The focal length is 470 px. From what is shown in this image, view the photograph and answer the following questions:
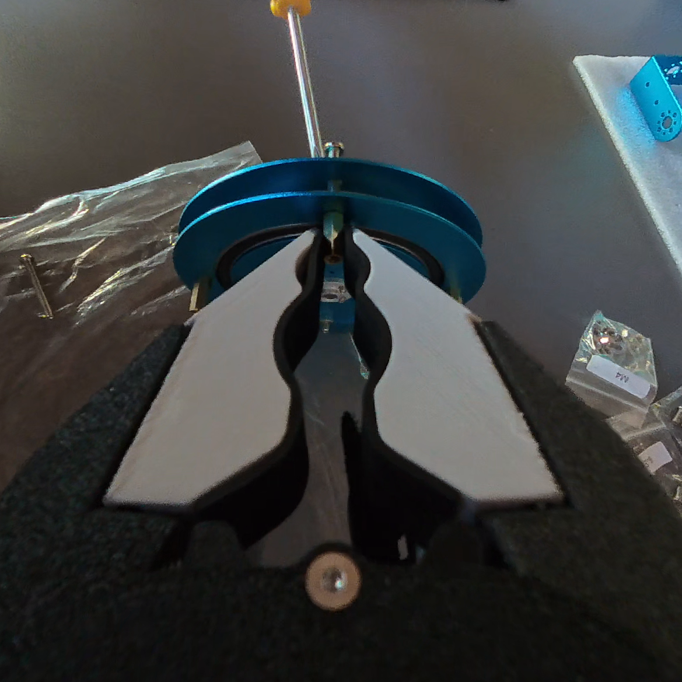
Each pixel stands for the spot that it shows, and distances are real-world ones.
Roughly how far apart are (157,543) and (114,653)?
0.044ft

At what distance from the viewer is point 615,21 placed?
364 mm

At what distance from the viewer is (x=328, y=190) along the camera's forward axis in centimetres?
14.1

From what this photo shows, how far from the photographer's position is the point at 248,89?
0.941 ft

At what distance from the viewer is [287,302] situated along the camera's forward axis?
0.101m

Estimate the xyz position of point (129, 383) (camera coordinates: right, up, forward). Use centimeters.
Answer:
(-3.7, -0.6, 8.3)

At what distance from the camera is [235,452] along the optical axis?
7.3cm

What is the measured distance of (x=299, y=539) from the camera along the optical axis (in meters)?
0.213

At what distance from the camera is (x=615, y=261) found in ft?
0.934

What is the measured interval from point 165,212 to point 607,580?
25.1 cm

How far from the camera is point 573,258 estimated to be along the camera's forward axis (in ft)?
0.921

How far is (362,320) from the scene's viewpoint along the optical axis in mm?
104

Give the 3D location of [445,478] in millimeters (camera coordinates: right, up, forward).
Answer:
(15, -18, 69)

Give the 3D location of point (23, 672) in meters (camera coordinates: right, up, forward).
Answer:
(-0.030, -0.031, 0.049)
